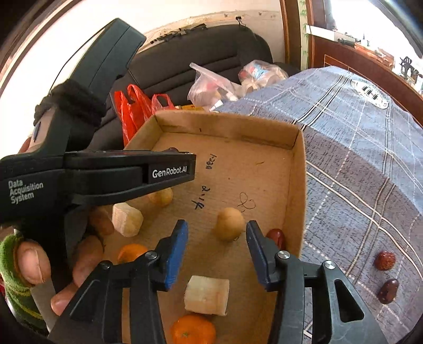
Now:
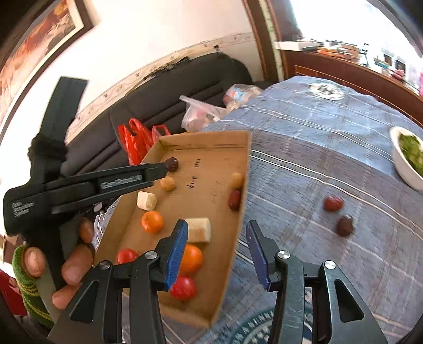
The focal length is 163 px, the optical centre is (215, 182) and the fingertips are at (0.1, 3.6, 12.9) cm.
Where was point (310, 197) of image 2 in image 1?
[364, 248]
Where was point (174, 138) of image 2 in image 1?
[177, 116]
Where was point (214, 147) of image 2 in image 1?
[237, 139]
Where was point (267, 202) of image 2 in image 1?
[314, 250]
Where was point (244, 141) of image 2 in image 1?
[289, 140]
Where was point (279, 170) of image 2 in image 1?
[332, 197]
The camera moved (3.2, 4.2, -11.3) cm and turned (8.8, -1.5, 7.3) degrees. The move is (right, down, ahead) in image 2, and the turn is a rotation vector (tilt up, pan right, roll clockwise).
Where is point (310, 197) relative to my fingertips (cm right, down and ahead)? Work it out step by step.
Same point in image 1: (364, 248)
Lens distortion: too large to triangulate
Depth by eye ≈ 20.5 cm
Right of the camera ≈ 13.6 cm
Down from the camera ≈ 2.2 cm
From the fingertips = (right, down, depth) - fingertips = (13.6, 2.2, 20.5) - (0.1, 3.6, 12.9) = (13.5, -1.4, 7.6) cm
Between the fingers? no
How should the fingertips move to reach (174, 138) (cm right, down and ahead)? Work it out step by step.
Same point in image 1: (177, 116)
Lens distortion: too large to triangulate
Depth by eye ≈ 33.5 cm
Right of the camera ≈ -8.9 cm
Down from the camera ≈ -9.3 cm
From the fingertips = (right, down, depth) - fingertips = (-8.9, -9.3, 33.5) - (0.1, 3.6, 12.9) = (-9.0, -12.9, 20.6) cm
Between the fingers? no
